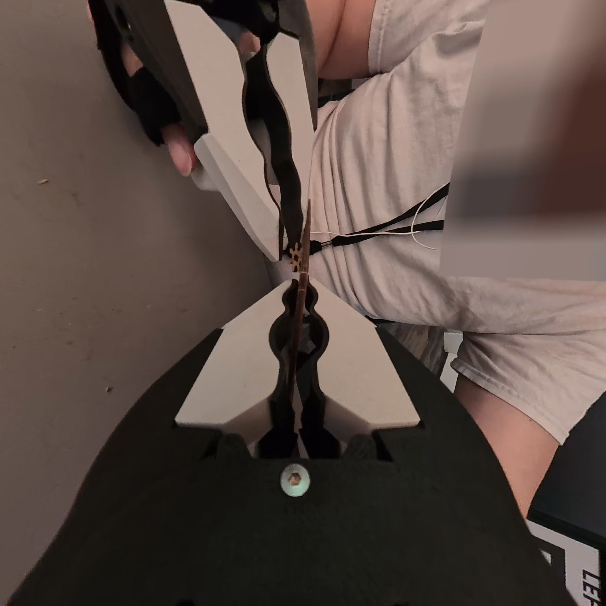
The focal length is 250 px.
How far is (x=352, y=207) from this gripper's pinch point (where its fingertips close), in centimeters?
21.5

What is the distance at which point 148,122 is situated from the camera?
120 mm

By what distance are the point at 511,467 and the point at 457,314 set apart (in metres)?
0.170

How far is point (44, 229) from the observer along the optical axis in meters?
0.143

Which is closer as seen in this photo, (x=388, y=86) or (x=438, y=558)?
(x=438, y=558)

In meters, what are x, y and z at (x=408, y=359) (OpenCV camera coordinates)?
(0.034, 0.018, 0.082)

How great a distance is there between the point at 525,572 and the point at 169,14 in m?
0.173

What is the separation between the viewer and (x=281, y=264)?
36.2 cm

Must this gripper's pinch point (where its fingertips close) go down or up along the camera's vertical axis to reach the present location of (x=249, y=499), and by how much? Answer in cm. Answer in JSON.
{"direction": "down", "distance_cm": 5.1}

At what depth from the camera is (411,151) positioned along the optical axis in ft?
0.955

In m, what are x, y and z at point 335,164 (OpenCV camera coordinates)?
(0.042, -0.178, 0.328)

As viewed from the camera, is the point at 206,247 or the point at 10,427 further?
the point at 206,247

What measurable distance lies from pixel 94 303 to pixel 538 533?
0.791m

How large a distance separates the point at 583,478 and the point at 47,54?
6.124 ft

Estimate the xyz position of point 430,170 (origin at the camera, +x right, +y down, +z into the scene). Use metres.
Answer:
(0.145, -0.150, 0.288)

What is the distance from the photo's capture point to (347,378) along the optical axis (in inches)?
2.97

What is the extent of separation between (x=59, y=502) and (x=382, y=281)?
35.5 centimetres

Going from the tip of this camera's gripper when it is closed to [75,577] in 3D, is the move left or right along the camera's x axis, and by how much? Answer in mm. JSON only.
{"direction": "left", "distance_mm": 35}

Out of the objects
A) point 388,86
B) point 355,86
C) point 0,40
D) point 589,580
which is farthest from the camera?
point 589,580

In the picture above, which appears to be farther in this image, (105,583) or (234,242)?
(234,242)

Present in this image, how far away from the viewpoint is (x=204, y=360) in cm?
8.2

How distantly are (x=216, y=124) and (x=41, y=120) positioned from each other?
0.392 feet

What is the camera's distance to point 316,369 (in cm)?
7.9

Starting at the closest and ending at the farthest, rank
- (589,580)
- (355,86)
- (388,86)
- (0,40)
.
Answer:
(0,40) < (388,86) < (355,86) < (589,580)

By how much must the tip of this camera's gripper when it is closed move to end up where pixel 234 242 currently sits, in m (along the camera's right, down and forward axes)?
(-0.065, -0.043, 0.088)

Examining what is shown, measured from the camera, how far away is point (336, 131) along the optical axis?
0.333 m

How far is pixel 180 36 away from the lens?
0.091 metres
